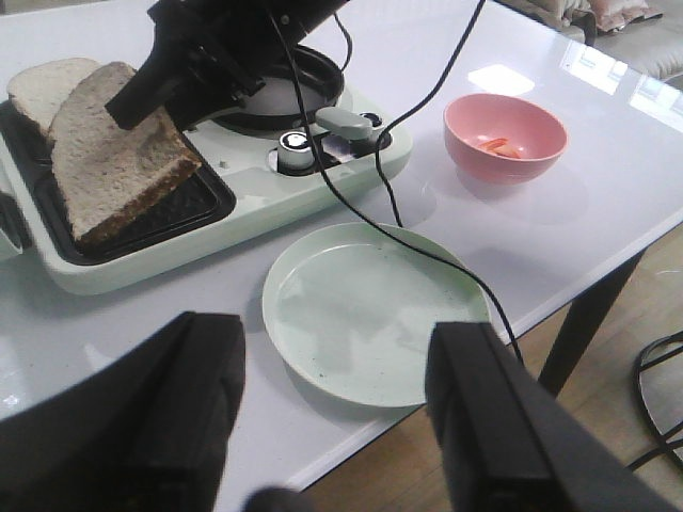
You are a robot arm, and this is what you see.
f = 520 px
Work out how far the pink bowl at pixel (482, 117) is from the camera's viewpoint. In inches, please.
24.8 inches.

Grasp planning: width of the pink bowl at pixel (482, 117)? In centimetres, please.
Approximately 13.2 centimetres.

